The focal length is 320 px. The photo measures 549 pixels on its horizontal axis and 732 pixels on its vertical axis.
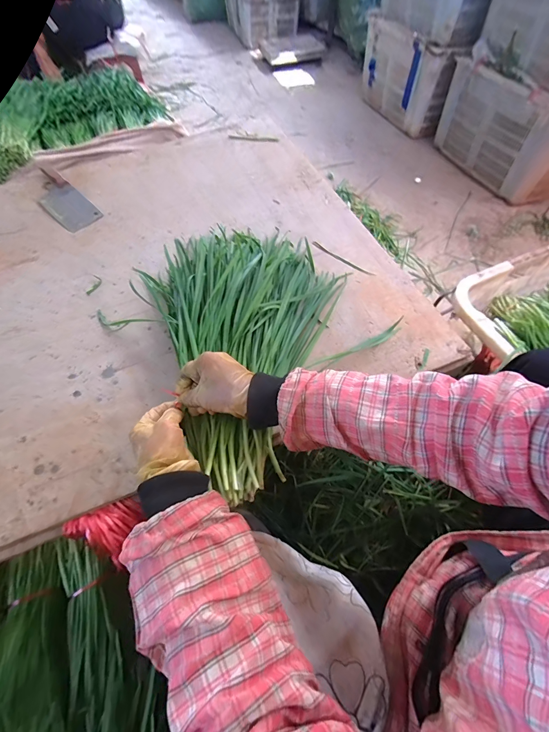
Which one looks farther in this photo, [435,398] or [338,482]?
[338,482]

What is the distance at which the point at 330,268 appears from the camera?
0.624 meters

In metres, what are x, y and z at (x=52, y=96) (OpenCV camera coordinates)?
(-0.859, -1.045, 1.223)

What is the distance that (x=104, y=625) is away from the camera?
0.464m

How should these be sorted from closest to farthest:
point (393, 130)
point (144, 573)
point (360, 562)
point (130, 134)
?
1. point (144, 573)
2. point (360, 562)
3. point (130, 134)
4. point (393, 130)

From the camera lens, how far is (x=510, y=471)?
0.240 meters

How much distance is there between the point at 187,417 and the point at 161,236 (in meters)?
0.477

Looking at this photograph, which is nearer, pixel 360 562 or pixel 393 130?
pixel 360 562

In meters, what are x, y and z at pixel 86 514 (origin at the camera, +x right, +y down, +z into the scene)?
(-0.253, 0.199, 0.423)

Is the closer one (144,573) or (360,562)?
(144,573)

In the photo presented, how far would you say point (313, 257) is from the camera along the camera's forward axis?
2.107ft

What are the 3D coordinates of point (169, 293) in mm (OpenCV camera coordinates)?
(-193, -133, 579)

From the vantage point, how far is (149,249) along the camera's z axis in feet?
2.218

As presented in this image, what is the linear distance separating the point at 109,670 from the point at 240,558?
33.5 cm

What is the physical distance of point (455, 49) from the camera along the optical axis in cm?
122.5

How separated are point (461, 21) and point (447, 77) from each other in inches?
7.40

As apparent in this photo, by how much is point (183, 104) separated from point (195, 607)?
2341 millimetres

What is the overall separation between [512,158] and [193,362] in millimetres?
1501

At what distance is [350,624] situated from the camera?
14.29 inches

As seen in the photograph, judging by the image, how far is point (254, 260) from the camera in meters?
0.537

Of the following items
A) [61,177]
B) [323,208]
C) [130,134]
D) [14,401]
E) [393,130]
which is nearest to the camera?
[14,401]

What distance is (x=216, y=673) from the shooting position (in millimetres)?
232

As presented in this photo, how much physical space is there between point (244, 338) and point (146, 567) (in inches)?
11.37
